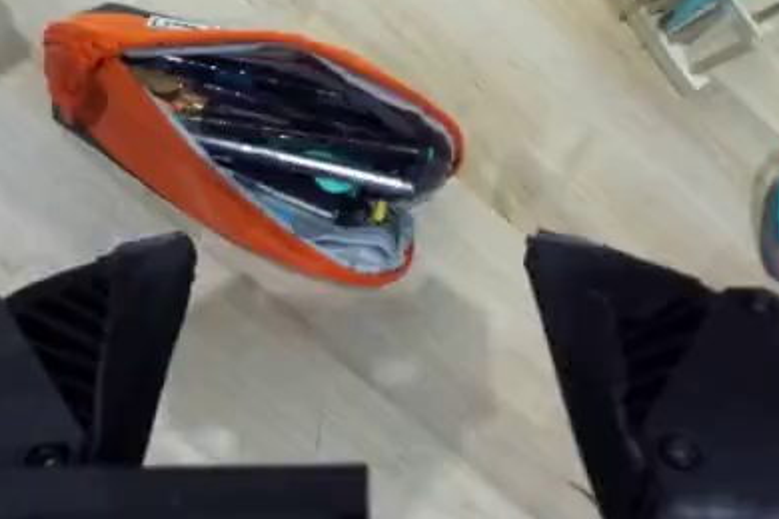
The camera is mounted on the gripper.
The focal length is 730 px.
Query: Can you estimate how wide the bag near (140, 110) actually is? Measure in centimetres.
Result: 10.9 cm
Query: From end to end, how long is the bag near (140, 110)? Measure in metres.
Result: 0.212 m
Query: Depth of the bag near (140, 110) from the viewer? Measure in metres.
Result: 0.346 m
